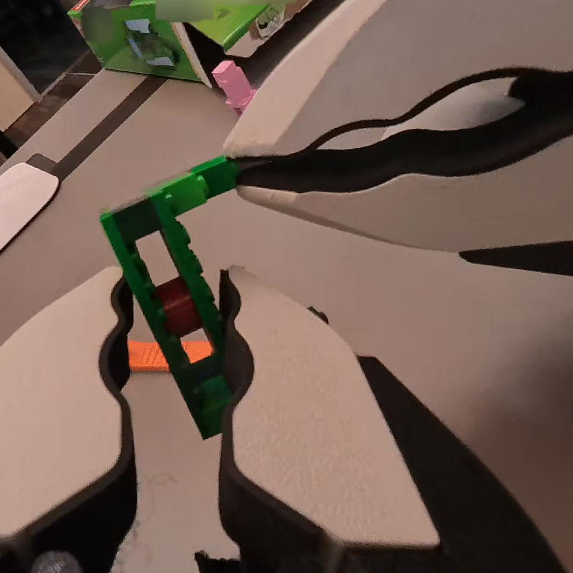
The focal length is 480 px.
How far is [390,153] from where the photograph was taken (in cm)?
12.0

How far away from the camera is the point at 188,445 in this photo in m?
0.208

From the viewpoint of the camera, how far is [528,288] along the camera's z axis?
203 millimetres

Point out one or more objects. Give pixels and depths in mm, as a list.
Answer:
- table (470,384): 187 mm

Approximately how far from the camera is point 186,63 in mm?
427

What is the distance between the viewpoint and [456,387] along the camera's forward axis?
0.188m

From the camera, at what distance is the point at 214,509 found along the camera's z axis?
186mm

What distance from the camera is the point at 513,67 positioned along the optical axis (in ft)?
0.322

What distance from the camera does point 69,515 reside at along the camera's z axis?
0.059m
